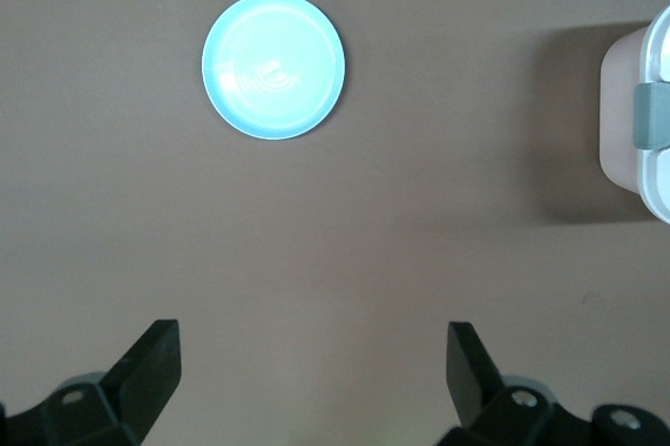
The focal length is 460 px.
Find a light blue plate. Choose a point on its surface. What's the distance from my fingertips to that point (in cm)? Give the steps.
Where the fingertips would meet: pixel (313, 347), depth ≈ 16.4 cm
Light blue plate: pixel (273, 63), depth ≈ 59.3 cm
Forward = object depth - fingertip depth = 59.3 - 16.4 = 42.9 cm
Right of the fingertips ≈ -7.8 cm
Down from the fingertips ≈ -20.7 cm
Distance = √(forward² + right² + down²) = √(42.9² + (-7.8)² + (-20.7)²) = 48.3 cm
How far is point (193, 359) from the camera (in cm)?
66.7
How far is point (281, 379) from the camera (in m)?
0.66
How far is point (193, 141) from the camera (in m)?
0.62
